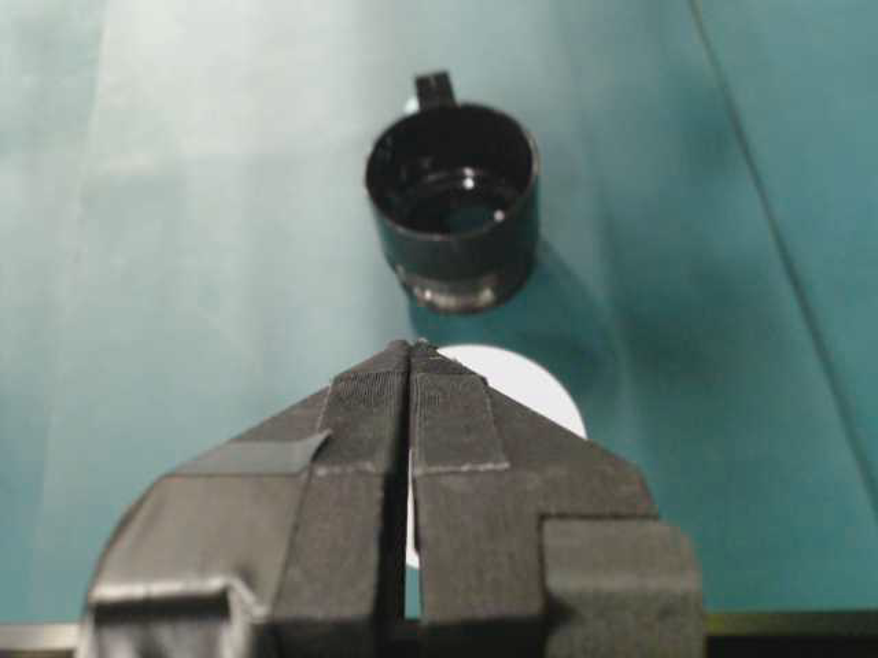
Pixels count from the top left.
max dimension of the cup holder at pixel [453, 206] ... 10.5 cm
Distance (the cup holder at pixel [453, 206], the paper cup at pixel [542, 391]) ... 14.4 cm
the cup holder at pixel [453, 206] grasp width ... 7.0 cm
